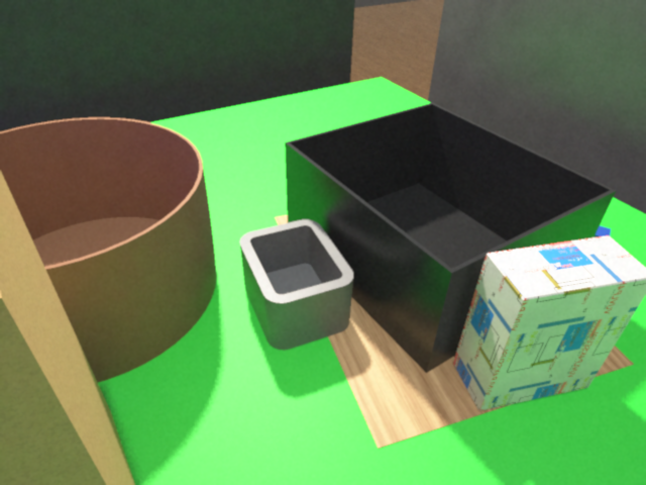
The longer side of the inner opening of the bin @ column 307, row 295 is 2.7 inches.
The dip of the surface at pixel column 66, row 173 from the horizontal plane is 89 deg.
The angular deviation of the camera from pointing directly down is 52 deg.
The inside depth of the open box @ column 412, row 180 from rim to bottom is 3.6 inches.
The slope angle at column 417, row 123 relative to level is 90 deg.
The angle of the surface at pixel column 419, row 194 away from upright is 90 deg.
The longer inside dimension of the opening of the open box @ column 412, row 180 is 7.5 inches.
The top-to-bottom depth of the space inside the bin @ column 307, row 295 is 1.6 inches.
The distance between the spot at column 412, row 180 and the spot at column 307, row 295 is 9.8 inches.
